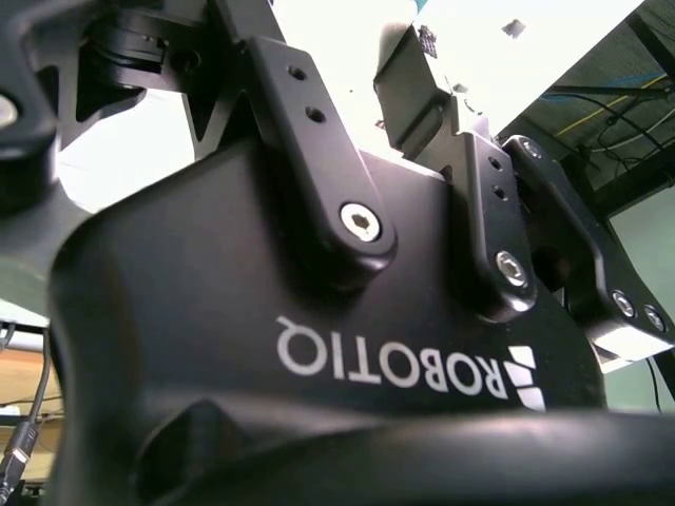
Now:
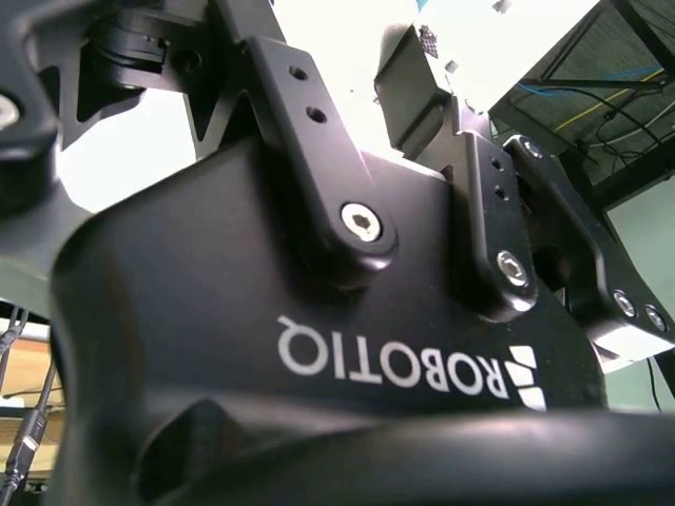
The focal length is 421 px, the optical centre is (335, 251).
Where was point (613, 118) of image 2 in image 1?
[615, 124]
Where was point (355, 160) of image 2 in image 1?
moved
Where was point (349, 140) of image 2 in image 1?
moved
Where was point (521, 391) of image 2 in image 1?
moved
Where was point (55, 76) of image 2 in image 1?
on the gripper
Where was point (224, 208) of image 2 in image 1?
moved
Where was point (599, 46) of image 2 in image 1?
[602, 52]
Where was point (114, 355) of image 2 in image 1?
on the gripper
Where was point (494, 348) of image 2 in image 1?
on the gripper
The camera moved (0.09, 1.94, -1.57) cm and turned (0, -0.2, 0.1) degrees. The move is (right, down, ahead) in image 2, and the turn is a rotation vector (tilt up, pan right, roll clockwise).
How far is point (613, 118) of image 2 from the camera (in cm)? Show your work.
Same point in image 1: (615, 124)
Lens distortion: small
With the camera's turn undone = (615, 124) rotated by (0, 0.2, -0.1) degrees = (617, 123)
Parallax in y = 123 - 118 = 5 px, too small to triangulate
Depth by eye ≈ 120.2 cm
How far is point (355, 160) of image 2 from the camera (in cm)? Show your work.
Same point in image 1: it moved, so can't triangulate
Depth by eye ≈ 8.5 cm
